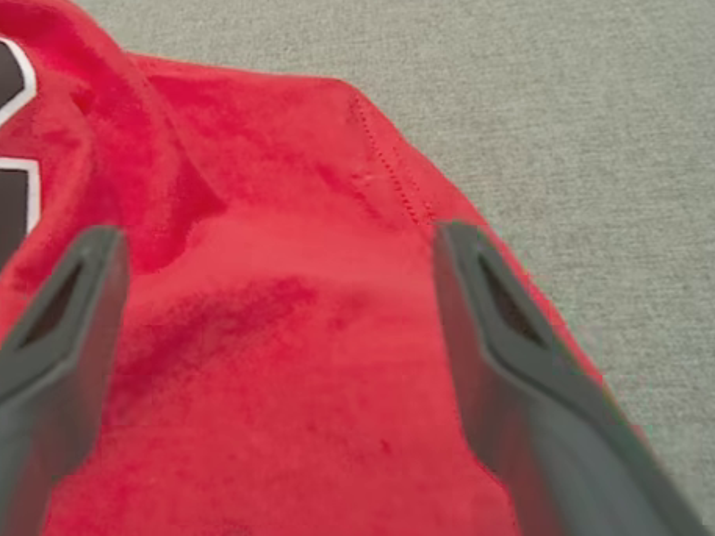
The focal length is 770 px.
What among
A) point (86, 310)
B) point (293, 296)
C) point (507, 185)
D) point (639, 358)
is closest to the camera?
point (86, 310)

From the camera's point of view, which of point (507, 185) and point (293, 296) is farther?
point (507, 185)

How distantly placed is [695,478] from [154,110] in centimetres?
15.3

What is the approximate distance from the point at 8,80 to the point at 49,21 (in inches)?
1.47

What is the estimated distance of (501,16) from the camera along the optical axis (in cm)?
29.2

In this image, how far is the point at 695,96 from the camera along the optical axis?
0.251 meters

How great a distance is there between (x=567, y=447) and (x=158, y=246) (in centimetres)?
12.9

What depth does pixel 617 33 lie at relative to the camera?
27.8 centimetres

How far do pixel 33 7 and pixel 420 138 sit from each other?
0.403ft

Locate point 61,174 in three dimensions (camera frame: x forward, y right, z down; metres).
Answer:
(0.174, -0.070, -0.022)

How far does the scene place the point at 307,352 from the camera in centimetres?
16.2

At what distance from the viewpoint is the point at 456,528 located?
0.474 feet

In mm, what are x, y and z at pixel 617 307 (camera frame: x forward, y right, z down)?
(200, 62, 9)

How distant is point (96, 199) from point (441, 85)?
0.134m

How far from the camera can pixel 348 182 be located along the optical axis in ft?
0.723

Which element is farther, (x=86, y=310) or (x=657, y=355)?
(x=657, y=355)

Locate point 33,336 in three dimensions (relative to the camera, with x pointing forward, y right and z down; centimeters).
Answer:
(8.5, -3.7, 0.8)

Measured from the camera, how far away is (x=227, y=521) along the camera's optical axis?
0.149 metres

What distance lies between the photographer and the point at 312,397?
157mm

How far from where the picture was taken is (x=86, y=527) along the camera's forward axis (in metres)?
0.152

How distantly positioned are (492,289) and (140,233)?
11.3cm

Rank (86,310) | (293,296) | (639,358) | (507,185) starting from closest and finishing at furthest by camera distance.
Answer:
(86,310) → (293,296) → (639,358) → (507,185)
